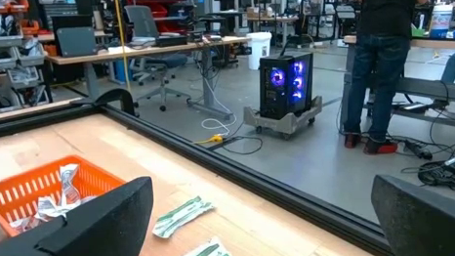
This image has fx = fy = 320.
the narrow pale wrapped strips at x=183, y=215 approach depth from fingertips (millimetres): 229
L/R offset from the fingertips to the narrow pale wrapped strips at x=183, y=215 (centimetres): left 6.9
